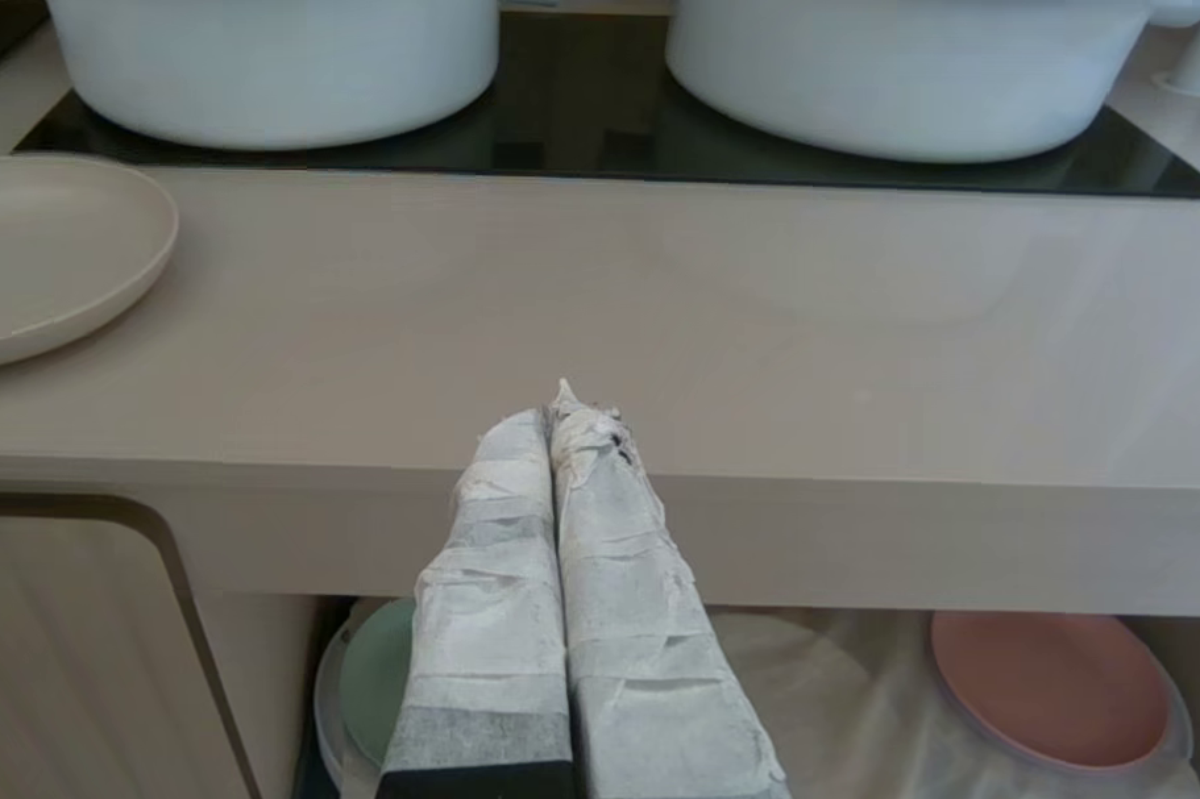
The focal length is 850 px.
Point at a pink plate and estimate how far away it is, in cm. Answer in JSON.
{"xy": [1051, 675], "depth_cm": 75.4}
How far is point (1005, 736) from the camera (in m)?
0.71
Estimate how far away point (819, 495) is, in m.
0.36
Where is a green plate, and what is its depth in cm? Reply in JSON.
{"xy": [378, 649], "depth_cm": 76.0}
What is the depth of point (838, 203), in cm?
52.4
